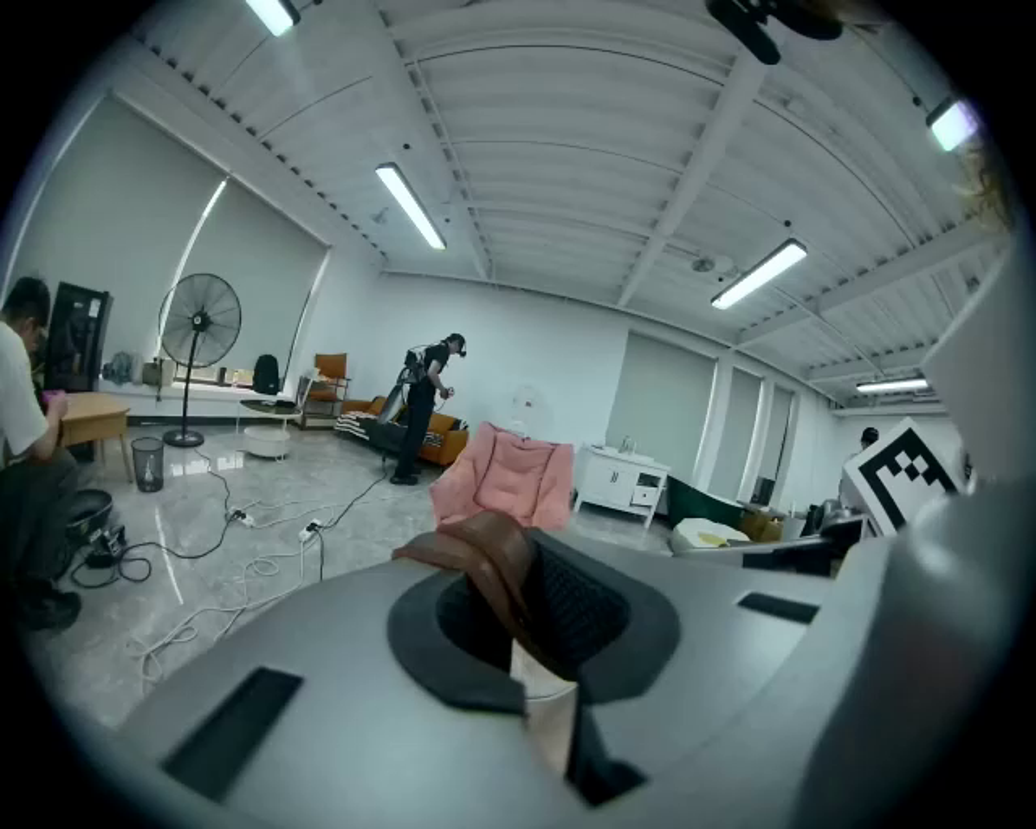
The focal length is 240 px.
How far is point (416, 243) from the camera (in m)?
2.894
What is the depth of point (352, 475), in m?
1.946
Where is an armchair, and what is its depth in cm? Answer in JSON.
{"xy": [510, 478], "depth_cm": 141.8}
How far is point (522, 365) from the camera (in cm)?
320.4
